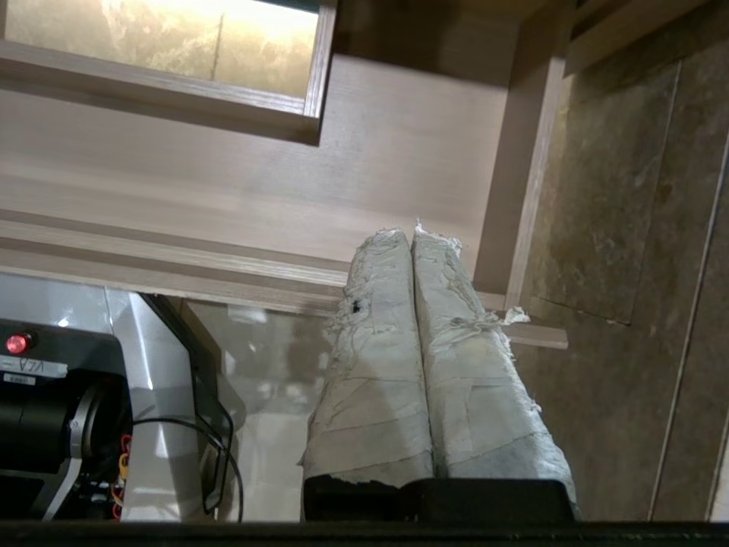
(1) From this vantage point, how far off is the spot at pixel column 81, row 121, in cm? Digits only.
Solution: 61.4
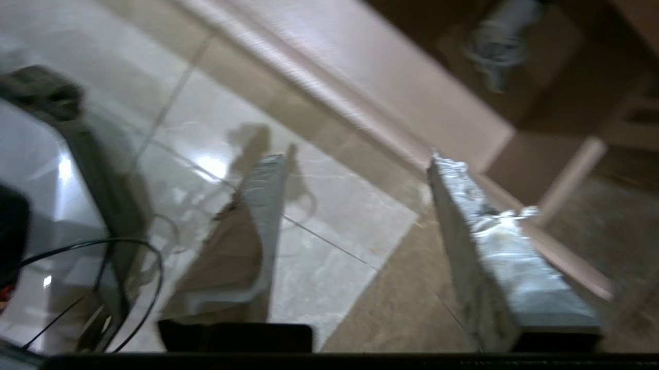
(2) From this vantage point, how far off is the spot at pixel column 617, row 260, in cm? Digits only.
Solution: 39.3
